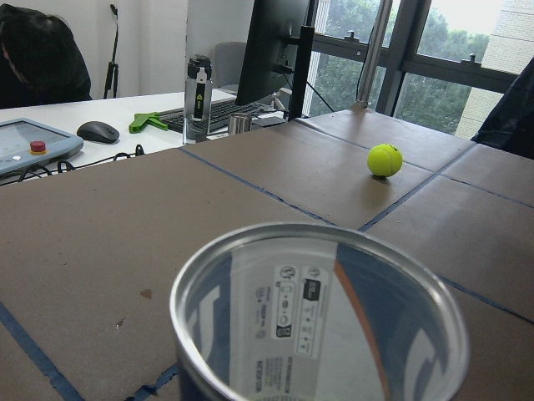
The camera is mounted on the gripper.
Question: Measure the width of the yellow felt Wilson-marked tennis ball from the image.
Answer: 0.066 meters.

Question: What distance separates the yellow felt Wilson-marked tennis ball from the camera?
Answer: 0.747 meters.

